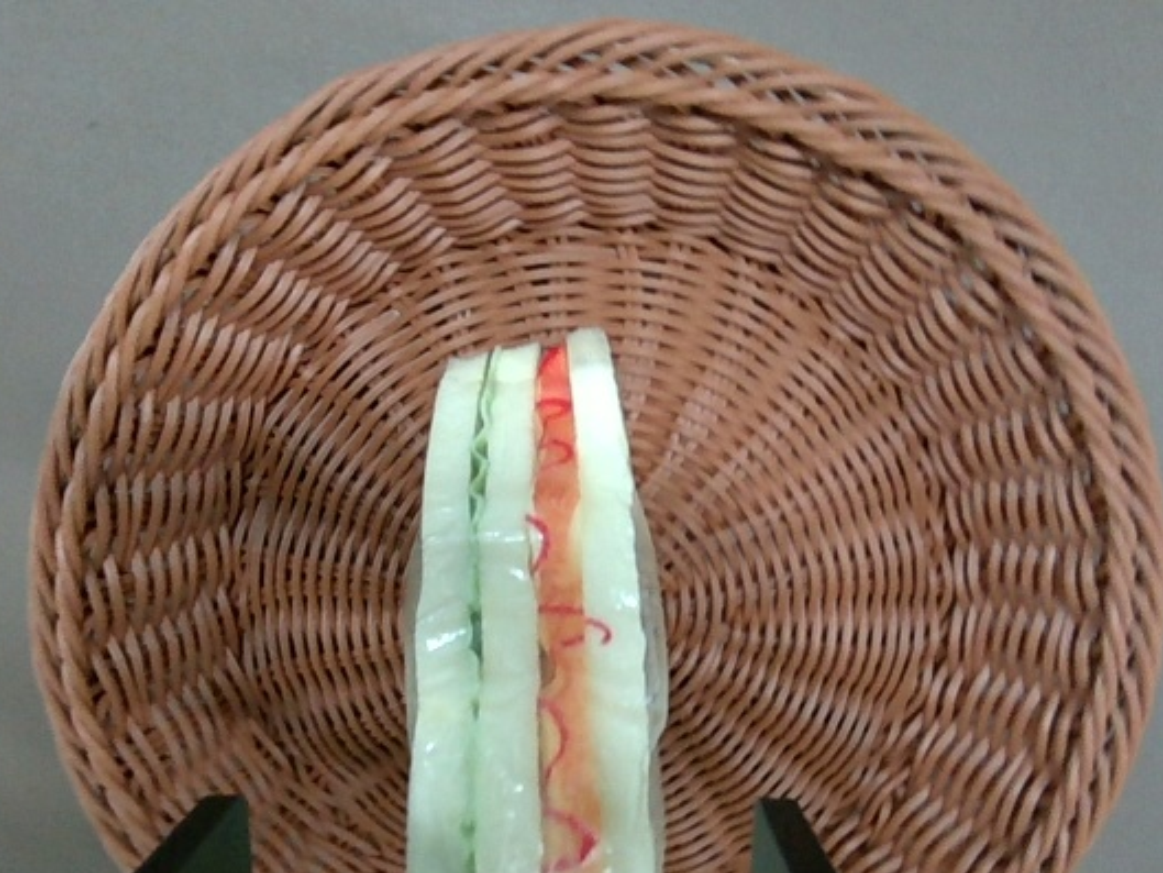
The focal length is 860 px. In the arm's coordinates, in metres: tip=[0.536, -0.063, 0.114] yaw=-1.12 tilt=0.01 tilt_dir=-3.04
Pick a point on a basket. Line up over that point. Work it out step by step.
Basket: pixel (920, 550)
Going straight down, the gripper lands at: (507, 812)
Error right in the image ≈ 0.118 m
Error up in the image ≈ 0.030 m
Image right, in the arm's axes = (cos(yaw), sin(yaw)) = (cos(-1.12), sin(-1.12)) = (0.436, -0.900)
Image up, in the arm's axes = (-sin(yaw), cos(yaw)) = (0.900, 0.436)
Move = error right × image right + error up × image up = 0.118 × (0.436, -0.900) + 0.030 × (0.900, 0.436) = (0.078, -0.093) m
New position = tip + move = (0.536, -0.063) + (0.078, -0.093) = (0.614, -0.156) m
Length of the move = √(0.078² + (-0.093)²) = 0.121 m
Lined up to begin with (within 0.02 m)? 0.121 ≥ 0.02, so no
